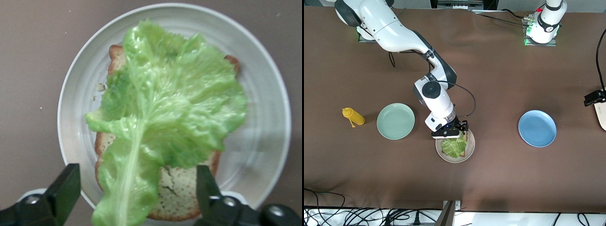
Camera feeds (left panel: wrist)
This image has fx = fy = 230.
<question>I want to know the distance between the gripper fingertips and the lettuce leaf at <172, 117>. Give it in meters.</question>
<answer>0.046 meters</answer>
